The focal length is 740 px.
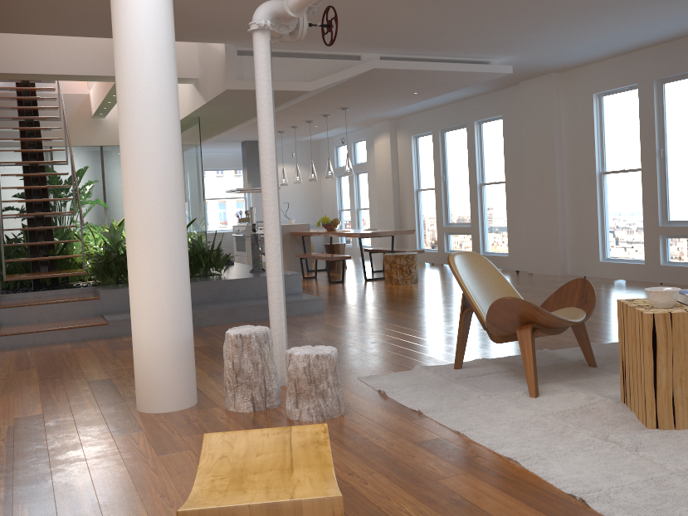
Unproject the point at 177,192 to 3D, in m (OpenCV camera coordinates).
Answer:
(-0.90, -0.36, 3.99)

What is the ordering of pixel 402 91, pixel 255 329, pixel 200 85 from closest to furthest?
pixel 255 329 → pixel 200 85 → pixel 402 91

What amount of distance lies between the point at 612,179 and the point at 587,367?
5320 mm

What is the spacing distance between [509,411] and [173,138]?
7.36 feet

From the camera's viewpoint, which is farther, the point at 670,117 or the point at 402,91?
the point at 402,91

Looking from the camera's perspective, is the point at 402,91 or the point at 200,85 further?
the point at 402,91

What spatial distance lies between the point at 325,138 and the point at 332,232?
250 inches

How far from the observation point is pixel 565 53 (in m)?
8.39

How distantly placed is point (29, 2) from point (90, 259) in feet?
9.89

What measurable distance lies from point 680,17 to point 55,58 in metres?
6.22

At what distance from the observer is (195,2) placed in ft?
18.8

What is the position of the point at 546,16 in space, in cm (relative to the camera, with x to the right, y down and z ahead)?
(185, -221, 663)

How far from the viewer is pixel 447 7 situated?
6.20m

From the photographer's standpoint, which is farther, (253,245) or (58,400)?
(253,245)

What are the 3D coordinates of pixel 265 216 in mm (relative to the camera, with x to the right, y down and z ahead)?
(-461, -249, 4364)

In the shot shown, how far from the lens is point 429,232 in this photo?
13308 mm

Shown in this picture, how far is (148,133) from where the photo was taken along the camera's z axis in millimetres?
3884

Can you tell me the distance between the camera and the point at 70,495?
2.85 m

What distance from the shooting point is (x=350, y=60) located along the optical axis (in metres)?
7.85

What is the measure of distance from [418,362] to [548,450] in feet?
6.24

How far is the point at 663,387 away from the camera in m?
3.14

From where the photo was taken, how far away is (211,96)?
774 centimetres

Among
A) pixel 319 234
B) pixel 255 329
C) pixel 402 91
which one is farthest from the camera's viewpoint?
pixel 319 234
